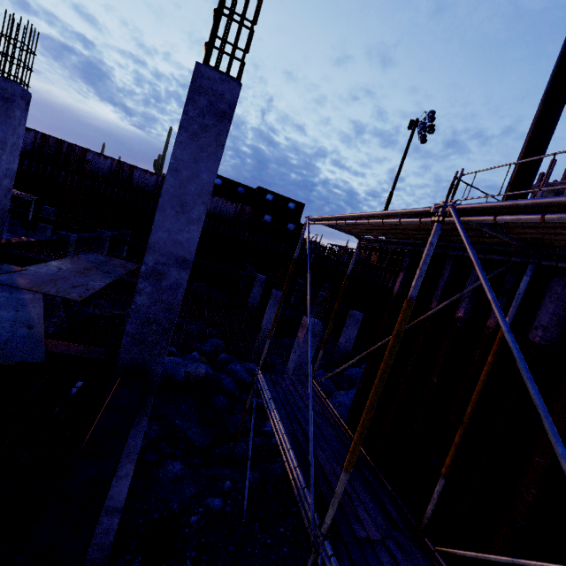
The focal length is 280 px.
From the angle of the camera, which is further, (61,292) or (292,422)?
(61,292)

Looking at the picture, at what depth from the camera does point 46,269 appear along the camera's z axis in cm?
697

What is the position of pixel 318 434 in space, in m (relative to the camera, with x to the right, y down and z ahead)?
(0.66, 2.81, 5.24)

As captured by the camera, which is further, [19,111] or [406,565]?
[19,111]

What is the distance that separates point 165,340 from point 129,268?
6980 mm

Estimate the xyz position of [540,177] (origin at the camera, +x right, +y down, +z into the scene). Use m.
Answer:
(48.48, -19.87, 53.22)

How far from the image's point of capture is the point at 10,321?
418 centimetres

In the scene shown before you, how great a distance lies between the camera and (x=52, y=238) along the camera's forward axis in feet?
35.9

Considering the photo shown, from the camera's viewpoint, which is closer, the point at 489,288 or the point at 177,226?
the point at 489,288

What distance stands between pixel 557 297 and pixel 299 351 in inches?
313

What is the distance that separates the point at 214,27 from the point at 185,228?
8.33 ft

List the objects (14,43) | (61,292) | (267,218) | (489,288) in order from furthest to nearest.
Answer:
(267,218), (14,43), (61,292), (489,288)

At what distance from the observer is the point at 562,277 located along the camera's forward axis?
316 cm

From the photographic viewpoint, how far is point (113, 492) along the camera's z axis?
14.1 ft

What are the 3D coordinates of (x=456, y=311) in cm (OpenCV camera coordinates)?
(262, 43, 427)

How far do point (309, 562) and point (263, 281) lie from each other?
16.9 metres

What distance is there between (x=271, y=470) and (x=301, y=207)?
31.1 m

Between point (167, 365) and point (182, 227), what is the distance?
7.65 m

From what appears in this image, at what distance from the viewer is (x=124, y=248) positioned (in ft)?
70.9

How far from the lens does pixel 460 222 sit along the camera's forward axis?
2.60 metres

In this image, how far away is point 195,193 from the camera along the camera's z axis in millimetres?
3811

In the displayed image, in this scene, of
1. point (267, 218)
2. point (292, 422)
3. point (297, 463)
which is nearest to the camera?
point (297, 463)

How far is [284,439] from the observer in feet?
15.7
